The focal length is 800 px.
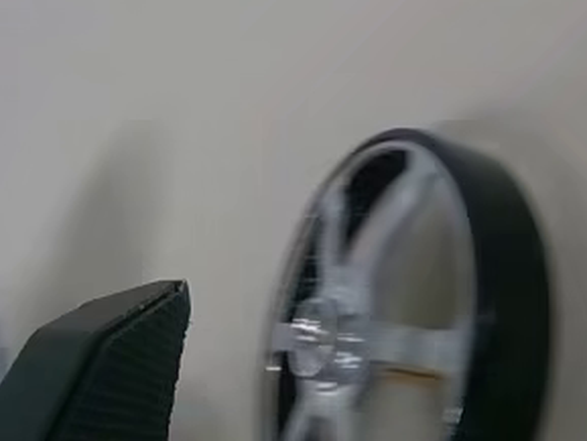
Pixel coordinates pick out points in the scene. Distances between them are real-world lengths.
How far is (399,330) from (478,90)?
0.060 m

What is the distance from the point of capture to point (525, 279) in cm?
12.7

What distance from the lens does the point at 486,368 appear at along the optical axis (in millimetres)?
120

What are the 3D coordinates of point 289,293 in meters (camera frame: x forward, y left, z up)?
(0.173, 0.000, -0.016)

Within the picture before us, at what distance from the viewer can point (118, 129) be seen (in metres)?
0.305

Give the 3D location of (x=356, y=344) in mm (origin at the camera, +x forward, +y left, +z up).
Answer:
(155, -12, -24)

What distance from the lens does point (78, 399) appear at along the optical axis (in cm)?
7.0

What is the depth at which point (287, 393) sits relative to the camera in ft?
0.541

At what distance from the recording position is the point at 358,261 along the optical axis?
160 mm

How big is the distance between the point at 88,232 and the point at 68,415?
0.238m

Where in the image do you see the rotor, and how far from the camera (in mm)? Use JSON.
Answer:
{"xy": [403, 350], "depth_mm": 147}

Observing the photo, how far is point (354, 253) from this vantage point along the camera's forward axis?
16.2 cm

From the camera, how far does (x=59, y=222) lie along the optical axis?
12.51 inches
